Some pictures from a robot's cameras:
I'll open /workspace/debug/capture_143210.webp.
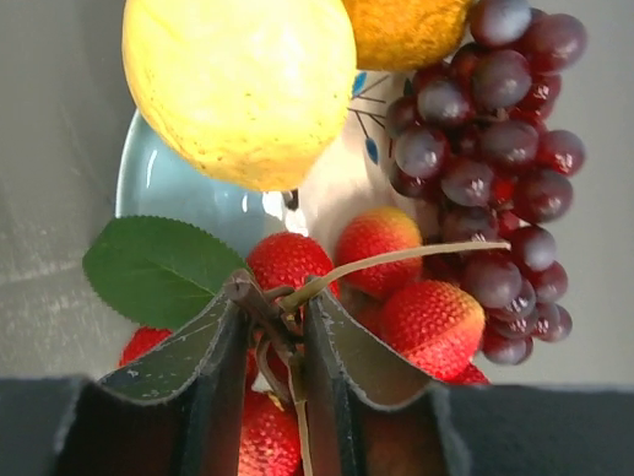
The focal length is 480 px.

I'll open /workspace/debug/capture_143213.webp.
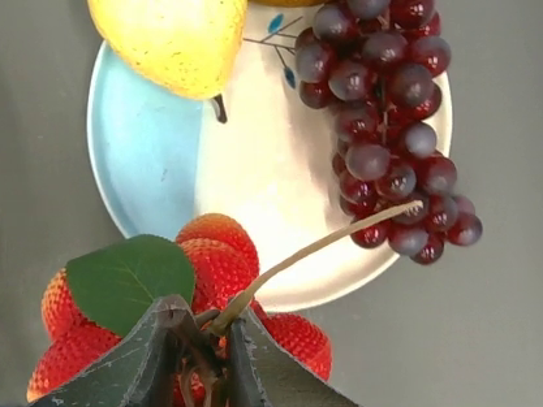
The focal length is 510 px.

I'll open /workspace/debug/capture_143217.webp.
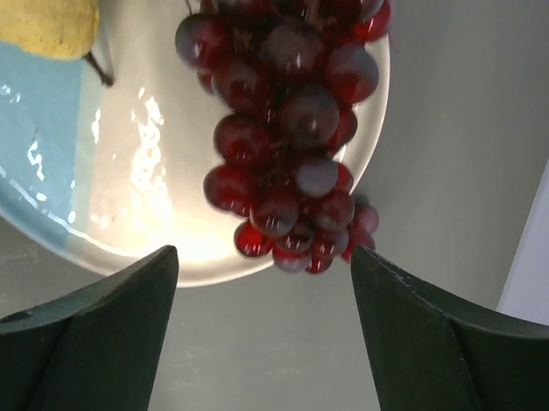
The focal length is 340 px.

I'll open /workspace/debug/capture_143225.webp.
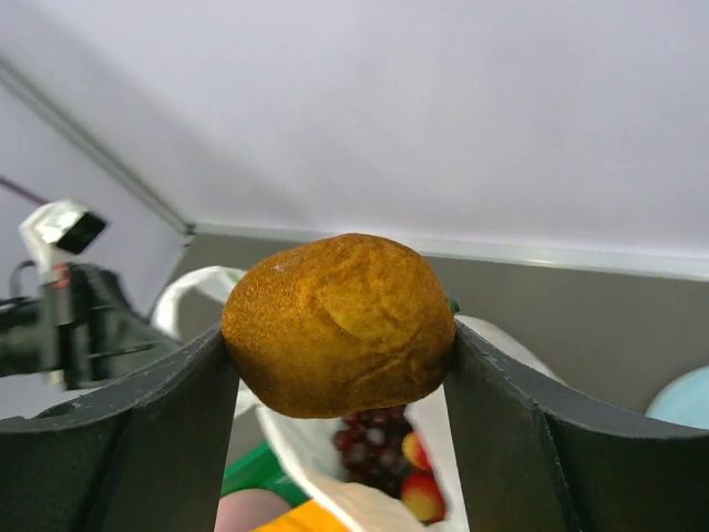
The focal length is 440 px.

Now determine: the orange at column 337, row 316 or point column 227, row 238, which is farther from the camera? point column 227, row 238
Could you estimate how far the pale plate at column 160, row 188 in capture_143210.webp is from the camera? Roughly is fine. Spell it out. nineteen centimetres
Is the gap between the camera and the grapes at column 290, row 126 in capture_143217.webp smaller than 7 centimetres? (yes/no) no
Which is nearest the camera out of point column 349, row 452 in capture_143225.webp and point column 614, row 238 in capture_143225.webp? point column 349, row 452 in capture_143225.webp
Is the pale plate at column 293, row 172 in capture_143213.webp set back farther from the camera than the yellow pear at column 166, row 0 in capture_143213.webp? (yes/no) yes
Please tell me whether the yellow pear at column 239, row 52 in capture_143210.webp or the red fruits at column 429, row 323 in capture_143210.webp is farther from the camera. the red fruits
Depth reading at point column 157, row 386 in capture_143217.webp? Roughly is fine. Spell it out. twenty-six centimetres
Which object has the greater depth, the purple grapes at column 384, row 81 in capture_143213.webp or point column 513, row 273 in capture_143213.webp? point column 513, row 273 in capture_143213.webp
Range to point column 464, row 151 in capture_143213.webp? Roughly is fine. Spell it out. thirty-four centimetres
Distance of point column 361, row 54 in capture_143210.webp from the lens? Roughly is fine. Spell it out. eighteen centimetres
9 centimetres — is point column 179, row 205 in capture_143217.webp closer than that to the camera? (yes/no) no
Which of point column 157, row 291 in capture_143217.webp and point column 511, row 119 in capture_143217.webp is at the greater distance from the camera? point column 511, row 119 in capture_143217.webp
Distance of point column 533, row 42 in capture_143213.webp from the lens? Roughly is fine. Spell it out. thirty-four centimetres
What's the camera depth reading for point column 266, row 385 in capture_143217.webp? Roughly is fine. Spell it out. twenty-seven centimetres
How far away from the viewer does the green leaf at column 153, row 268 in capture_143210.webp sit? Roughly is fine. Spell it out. seventeen centimetres
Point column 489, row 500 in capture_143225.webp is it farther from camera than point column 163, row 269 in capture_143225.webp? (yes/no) no
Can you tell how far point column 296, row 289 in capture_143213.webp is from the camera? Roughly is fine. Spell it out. thirty centimetres
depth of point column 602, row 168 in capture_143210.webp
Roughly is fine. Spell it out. twenty-nine centimetres
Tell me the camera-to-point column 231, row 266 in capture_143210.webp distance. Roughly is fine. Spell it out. seventeen centimetres
